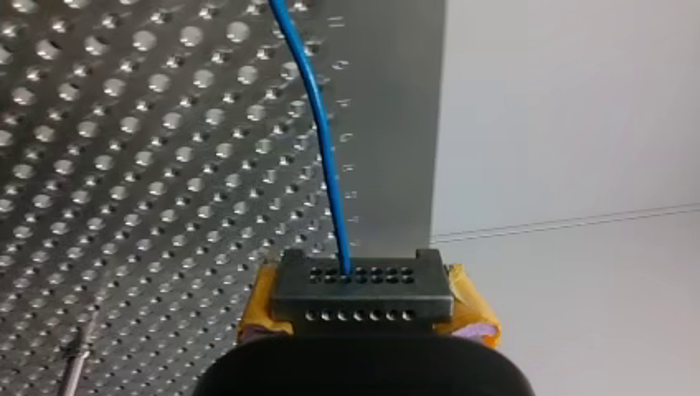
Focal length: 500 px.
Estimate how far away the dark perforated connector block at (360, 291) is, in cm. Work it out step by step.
Actual size ≈ 4.0 cm
Endpoints: (274, 291), (449, 291)
Size in the image = 449 - 274 = 175 px
Distance = focal length * actual size / size in the image = 500 * 4.0 / 175 = 11.4 cm
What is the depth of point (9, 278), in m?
0.298
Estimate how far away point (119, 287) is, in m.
0.315
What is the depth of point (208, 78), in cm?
22.9
